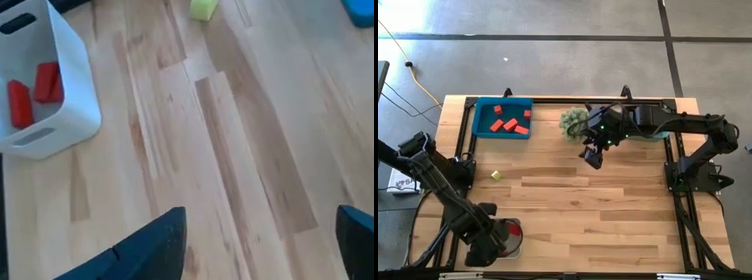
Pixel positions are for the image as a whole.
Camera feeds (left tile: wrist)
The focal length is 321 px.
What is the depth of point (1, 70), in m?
0.480
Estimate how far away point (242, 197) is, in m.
0.377
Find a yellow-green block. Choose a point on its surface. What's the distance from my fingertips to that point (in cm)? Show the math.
Where the fingertips would meet: pixel (264, 218), depth ≈ 10.9 cm
Yellow-green block: pixel (203, 7), depth ≈ 44.7 cm
Forward = object depth - fingertip depth = 44.7 - 10.9 = 33.8 cm
Right of the fingertips ≈ -5.3 cm
Down from the fingertips ≈ -23.8 cm
Straight-line distance = √(forward² + right² + down²) = √(33.8² + (-5.3)² + (-23.8)²) = 41.7 cm
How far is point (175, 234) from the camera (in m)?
0.090
